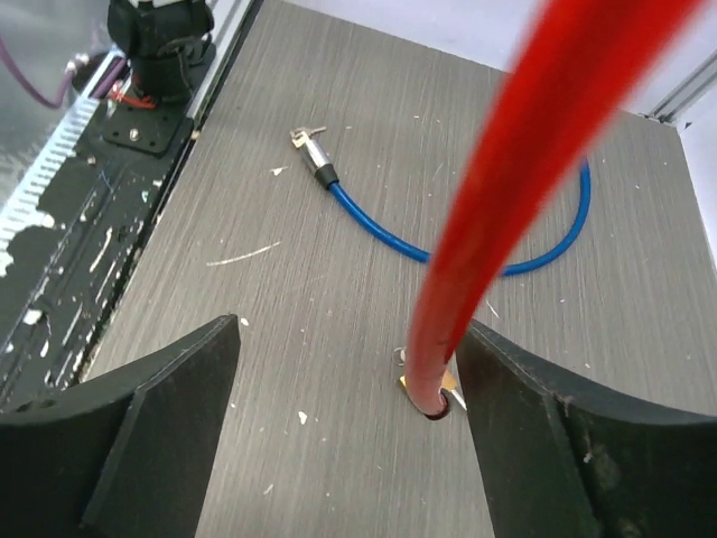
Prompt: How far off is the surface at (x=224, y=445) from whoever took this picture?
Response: 37.6cm

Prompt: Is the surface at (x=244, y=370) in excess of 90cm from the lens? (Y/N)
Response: N

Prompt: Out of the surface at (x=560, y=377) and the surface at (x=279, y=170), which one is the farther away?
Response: the surface at (x=279, y=170)

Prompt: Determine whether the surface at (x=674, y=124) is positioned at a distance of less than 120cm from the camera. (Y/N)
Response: Y

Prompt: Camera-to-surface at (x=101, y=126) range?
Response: 48.6cm

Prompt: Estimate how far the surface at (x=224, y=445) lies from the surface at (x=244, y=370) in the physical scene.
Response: 6.7cm

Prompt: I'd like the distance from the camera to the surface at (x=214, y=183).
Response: 49.2cm

